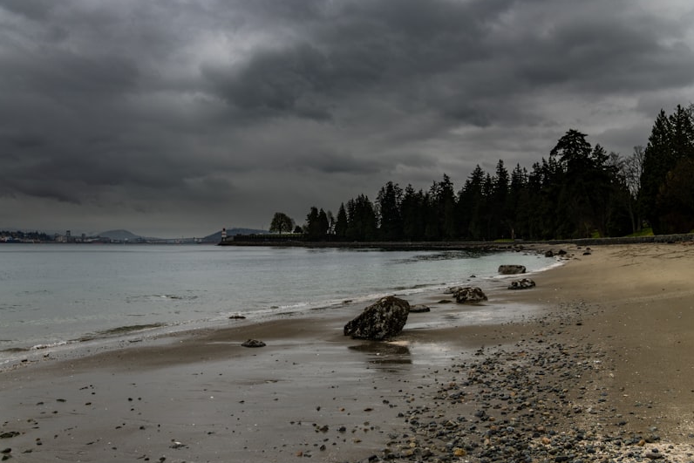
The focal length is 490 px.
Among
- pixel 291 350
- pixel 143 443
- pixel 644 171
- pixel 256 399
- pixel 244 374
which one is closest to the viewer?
pixel 143 443

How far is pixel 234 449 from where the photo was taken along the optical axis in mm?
6106

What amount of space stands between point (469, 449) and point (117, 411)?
5.56 m

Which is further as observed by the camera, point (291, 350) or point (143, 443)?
point (291, 350)

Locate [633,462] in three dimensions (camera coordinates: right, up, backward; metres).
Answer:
(2.76, -2.23, -4.87)

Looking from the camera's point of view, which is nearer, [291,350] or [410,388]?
[410,388]

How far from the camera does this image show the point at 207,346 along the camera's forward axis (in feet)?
45.0

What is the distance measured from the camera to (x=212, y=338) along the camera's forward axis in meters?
15.1

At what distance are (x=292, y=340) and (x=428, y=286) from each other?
20.0 metres

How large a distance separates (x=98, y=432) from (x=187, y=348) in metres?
6.77

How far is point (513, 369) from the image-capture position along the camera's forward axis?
8.96 meters

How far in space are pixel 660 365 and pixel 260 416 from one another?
636cm

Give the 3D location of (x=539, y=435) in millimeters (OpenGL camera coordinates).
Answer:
(2204, -2341, -5770)

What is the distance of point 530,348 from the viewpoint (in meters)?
10.8

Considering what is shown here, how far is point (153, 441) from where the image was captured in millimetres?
6501

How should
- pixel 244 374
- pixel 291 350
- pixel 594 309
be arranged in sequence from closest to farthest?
pixel 244 374 < pixel 291 350 < pixel 594 309

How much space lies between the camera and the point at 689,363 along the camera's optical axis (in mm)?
7975

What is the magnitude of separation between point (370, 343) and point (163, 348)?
5797mm

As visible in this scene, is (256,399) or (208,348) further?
(208,348)

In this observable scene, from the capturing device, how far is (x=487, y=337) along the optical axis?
12739 mm

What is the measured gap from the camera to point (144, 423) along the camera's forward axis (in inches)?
285

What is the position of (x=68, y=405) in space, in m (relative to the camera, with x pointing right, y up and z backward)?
(-4.69, -2.94, -8.27)

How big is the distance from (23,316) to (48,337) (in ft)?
22.2
